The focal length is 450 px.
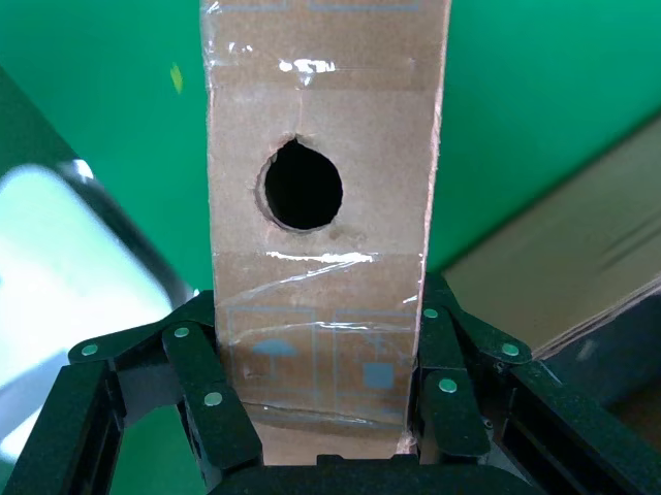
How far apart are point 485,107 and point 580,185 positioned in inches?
3.87

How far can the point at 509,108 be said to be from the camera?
0.36 m

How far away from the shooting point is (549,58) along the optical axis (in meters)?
0.35

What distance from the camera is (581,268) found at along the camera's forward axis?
384mm

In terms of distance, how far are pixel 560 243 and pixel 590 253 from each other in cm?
2.5

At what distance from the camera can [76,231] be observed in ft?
1.54

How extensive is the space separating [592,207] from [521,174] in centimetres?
6.2

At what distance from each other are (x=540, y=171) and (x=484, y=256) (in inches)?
3.24

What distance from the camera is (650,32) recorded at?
0.33 m

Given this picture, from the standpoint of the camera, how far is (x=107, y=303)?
0.48 m

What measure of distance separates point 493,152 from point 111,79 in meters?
0.35

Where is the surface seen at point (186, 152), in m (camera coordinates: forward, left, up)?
(0.427, 0.138, 0.091)

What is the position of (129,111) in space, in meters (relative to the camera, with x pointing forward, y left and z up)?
(0.426, 0.194, 0.131)

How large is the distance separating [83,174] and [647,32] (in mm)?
508

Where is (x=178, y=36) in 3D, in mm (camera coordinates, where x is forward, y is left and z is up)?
(396, 136, 188)

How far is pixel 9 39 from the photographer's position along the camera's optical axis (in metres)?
0.43

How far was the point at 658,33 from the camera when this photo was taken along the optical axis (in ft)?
1.08

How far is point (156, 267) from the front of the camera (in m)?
0.47
